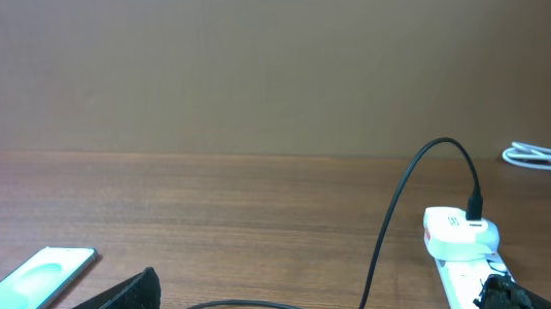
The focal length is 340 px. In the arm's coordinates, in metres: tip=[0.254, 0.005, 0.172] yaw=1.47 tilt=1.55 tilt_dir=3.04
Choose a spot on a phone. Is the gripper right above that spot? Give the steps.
Phone: pixel (30, 287)
Going straight down, the gripper lands: below the picture
Offset right in the picture ~ -0.289 m
Offset up in the picture ~ 0.172 m
Picture right, in the arm's axes = (cos(yaw), sin(yaw)) = (cos(1.47), sin(1.47)) = (0.101, 0.995)
Picture up, in the arm's axes = (-sin(yaw), cos(yaw)) = (-0.995, 0.101)
Move = offset right * picture right + offset up * picture up = -0.289 * (0.101, 0.995) + 0.172 * (-0.995, 0.101) = (-0.200, -0.270) m
New position = tip + move = (0.254, 0.005) + (-0.200, -0.270) = (0.054, -0.265) m
Length of the move = sqrt((-0.200)**2 + (-0.270)**2) = 0.336 m
Lined up (within 0.02 m)? 0.336 >= 0.02, so no
